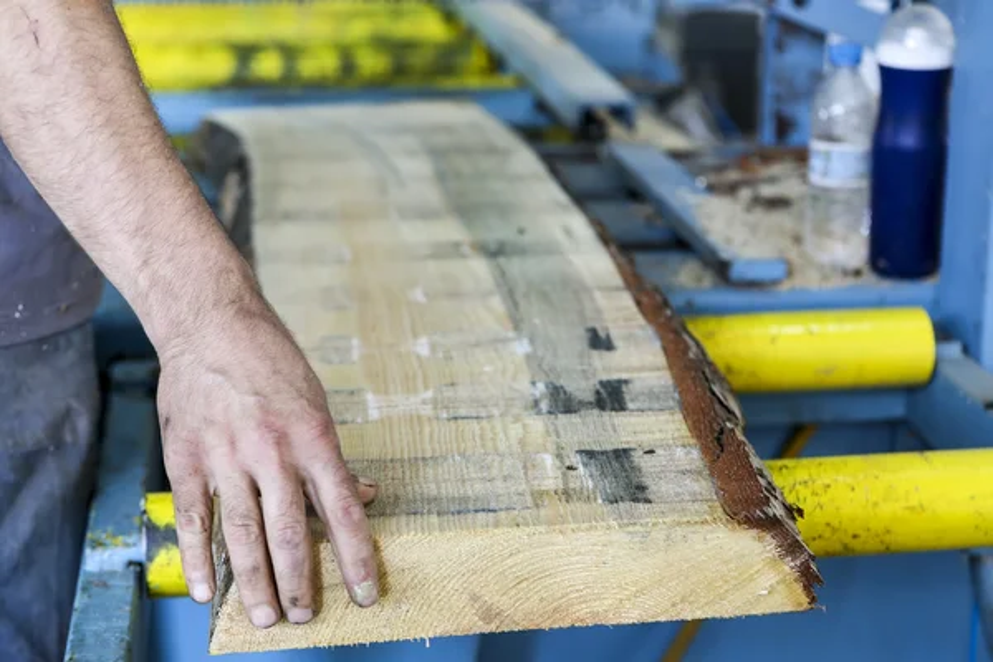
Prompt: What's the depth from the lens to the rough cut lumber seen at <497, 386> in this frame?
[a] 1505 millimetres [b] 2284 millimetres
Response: [a] 1505 millimetres

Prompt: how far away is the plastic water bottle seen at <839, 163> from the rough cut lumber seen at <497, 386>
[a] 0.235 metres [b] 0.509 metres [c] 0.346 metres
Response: [b] 0.509 metres

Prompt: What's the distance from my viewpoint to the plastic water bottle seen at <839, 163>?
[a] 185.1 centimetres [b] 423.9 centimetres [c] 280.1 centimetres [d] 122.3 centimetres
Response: [a] 185.1 centimetres

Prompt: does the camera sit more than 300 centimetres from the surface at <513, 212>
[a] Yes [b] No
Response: [b] No

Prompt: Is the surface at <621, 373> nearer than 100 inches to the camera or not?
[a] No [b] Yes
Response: [b] Yes

